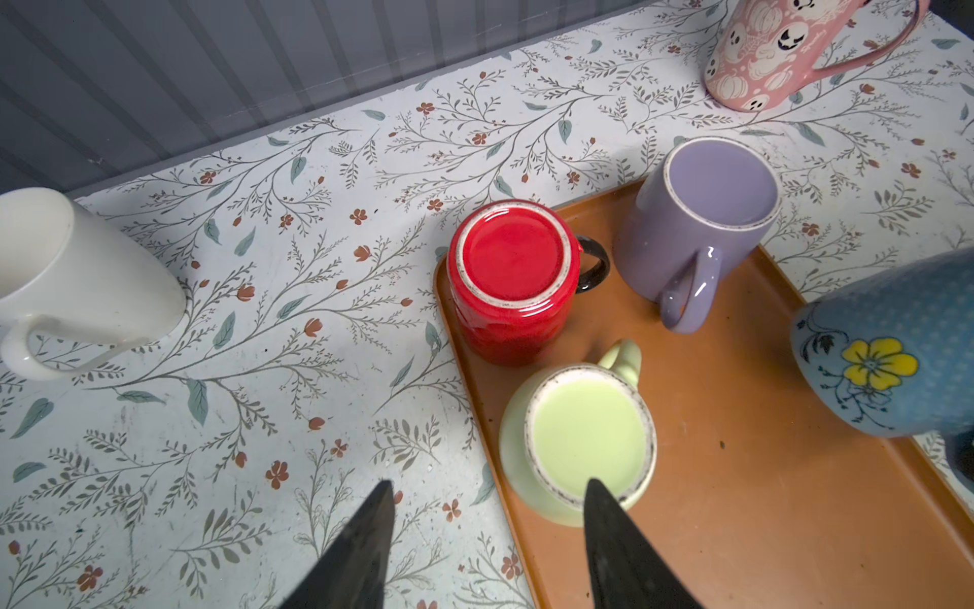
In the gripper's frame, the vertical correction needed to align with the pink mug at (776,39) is 0.15 m up.
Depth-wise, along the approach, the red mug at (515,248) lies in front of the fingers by 0.14 m.
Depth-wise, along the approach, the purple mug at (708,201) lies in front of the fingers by 0.16 m.
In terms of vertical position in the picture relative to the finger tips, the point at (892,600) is further down.
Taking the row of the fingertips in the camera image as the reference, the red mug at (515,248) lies above it.
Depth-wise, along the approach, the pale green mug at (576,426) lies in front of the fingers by 0.05 m.
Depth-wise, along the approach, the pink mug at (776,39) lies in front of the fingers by 0.30 m.
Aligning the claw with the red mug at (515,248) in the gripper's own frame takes 0.02 m to the right and 0.02 m up.
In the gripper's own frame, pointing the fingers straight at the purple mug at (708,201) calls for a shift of 0.14 m to the right and 0.05 m up.
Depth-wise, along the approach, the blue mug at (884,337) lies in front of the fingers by 0.08 m.
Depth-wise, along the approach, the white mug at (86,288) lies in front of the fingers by 0.14 m.
